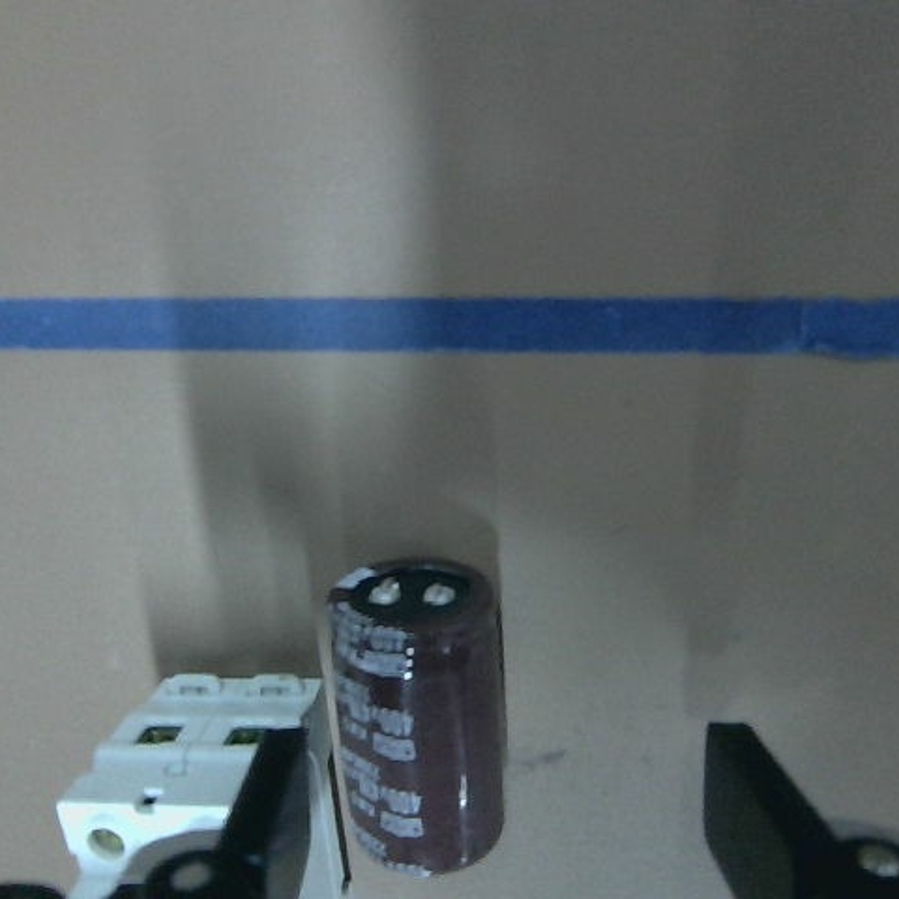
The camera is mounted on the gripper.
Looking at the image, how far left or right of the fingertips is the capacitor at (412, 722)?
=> 16 millimetres to the left, roughly.
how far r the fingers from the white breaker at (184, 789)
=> I estimate 58 millimetres.
